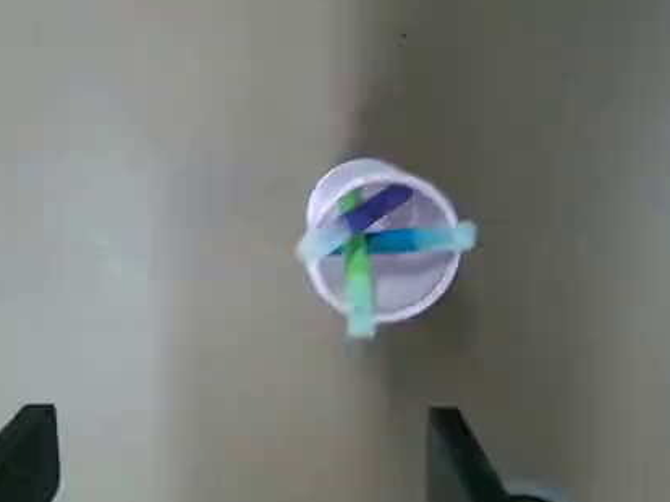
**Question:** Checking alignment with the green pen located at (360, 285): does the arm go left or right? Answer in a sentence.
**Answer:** To grasp the green pen located at (360, 285), the jaws have to slide right.

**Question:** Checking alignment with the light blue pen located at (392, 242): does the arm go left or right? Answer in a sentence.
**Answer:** To grasp the light blue pen located at (392, 242), the jaws have to slide right.

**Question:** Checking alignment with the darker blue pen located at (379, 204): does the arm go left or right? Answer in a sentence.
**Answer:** To grasp the darker blue pen located at (379, 204), the jaws have to slide right.

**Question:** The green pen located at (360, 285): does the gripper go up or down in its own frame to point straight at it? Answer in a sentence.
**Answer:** To aim directly at the green pen located at (360, 285), the end effector must shift, in its own frame, down.

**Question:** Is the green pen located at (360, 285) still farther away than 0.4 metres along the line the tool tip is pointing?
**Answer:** No

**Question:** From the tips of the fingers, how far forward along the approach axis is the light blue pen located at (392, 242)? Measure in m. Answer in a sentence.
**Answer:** To be level with the light blue pen located at (392, 242), the gripper must still advance 0.231 metres.

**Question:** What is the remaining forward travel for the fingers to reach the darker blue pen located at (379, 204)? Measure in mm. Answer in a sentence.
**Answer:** Counting only the direction the gripper points, the darker blue pen located at (379, 204) is ahead of the jaw tips by 263 millimetres.

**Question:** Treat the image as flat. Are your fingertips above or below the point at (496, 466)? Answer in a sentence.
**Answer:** The fingertips appear above the point at (496, 466) in the image.

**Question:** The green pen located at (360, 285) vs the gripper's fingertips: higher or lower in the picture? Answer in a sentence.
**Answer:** The green pen located at (360, 285) is higher in the picture.

